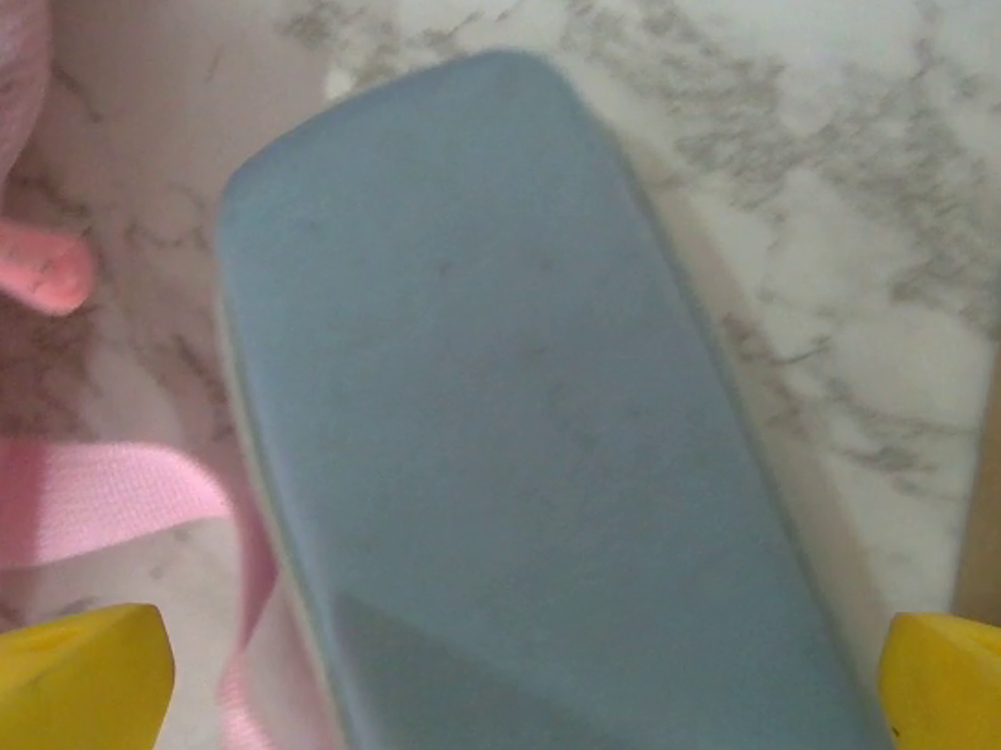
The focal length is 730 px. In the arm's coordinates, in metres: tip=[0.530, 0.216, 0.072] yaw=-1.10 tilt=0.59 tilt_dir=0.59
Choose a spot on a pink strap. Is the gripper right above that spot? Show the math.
Pink strap: at (100, 510)
Going straight down, the gripper lands at: (536, 619)
Offset right in the image ≈ -0.090 m
Offset up in the image ≈ 0.015 m
Image right, in the arm's axes = (cos(yaw), sin(yaw)) = (cos(-1.10), sin(-1.10)) = (0.454, -0.891)
Image up, in the arm's axes = (-sin(yaw), cos(yaw)) = (0.891, 0.454)
Move = offset right × image right + offset up × image up = -0.090 × (0.454, -0.891) + 0.015 × (0.891, 0.454) = (-0.027, 0.087) m
New position = tip + move = (0.530, 0.216) + (-0.027, 0.087) = (0.503, 0.303) m
Length of the move = √((-0.027)² + 0.087²) = 0.091 m
Lined up (within 0.02 m)? 0.091 ≥ 0.02, so no
